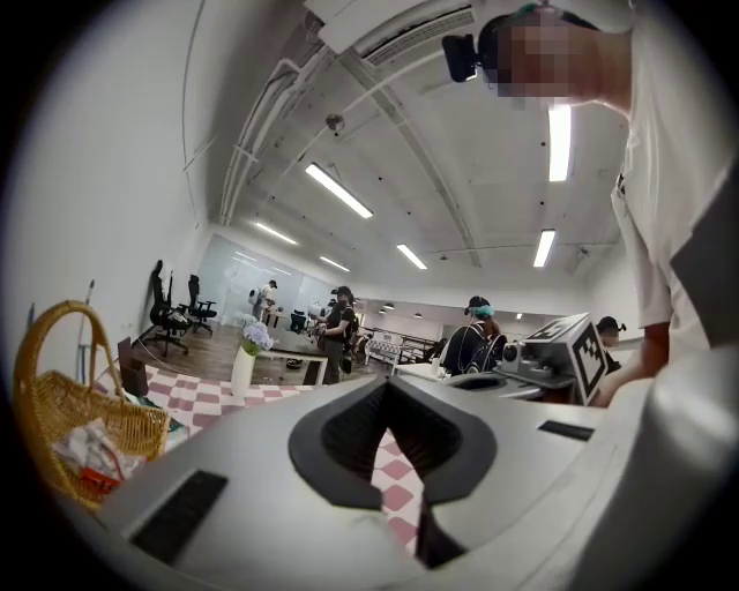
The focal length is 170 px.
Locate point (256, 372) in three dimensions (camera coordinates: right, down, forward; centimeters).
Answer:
(-183.5, 121.8, 211.1)

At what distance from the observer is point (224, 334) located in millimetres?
2959

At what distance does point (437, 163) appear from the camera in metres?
2.048

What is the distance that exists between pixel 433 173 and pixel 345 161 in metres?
1.431

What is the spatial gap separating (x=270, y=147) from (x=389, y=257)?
14.464ft

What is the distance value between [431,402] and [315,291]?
18.912 ft

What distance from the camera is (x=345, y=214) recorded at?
398.7 centimetres

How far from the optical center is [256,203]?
3.760 m

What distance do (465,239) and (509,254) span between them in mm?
1299

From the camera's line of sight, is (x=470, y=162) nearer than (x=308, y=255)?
Yes

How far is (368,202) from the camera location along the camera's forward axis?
3.407 metres

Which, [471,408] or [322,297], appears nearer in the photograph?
[471,408]

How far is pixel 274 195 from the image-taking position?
11.946ft

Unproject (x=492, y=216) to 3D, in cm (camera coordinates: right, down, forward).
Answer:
(198.0, -131.6, 268.7)

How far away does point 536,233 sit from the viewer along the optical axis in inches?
103.15

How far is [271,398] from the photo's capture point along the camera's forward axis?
575mm

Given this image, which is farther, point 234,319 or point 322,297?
point 322,297
